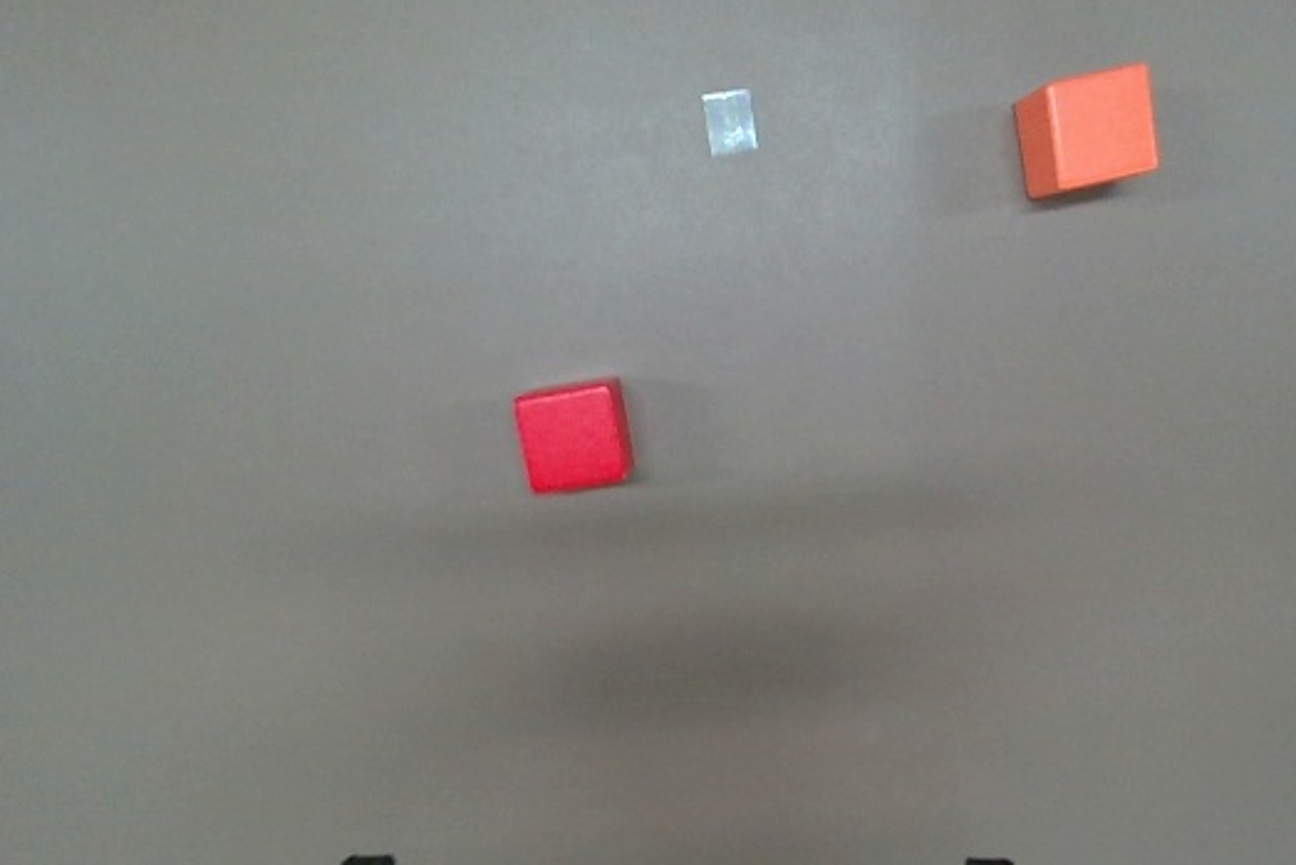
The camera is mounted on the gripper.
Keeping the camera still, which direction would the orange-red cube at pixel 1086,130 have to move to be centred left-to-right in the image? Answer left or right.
Left
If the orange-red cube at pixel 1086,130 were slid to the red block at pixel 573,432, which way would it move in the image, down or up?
Down
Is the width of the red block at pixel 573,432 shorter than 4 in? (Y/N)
Y
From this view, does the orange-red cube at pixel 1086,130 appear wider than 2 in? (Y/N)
Y
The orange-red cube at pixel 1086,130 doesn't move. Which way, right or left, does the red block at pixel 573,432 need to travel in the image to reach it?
Right
